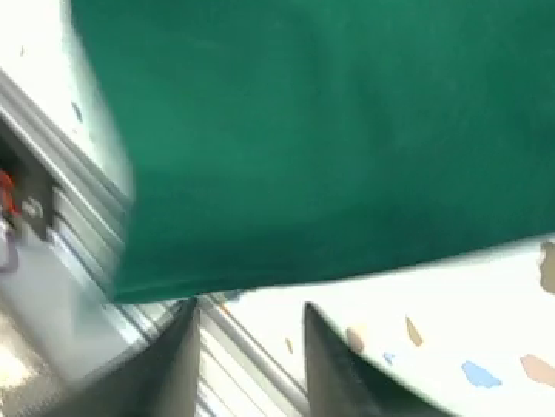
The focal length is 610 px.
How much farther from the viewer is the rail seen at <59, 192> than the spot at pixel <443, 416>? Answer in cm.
38.2
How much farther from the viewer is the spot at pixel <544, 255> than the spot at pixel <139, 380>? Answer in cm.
10.6
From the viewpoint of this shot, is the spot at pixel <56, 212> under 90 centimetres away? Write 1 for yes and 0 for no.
1
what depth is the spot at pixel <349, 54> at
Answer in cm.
21.6
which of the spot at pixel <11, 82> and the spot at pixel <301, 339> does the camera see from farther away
spot at pixel <11, 82>
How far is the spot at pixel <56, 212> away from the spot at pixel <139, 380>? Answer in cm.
41.7
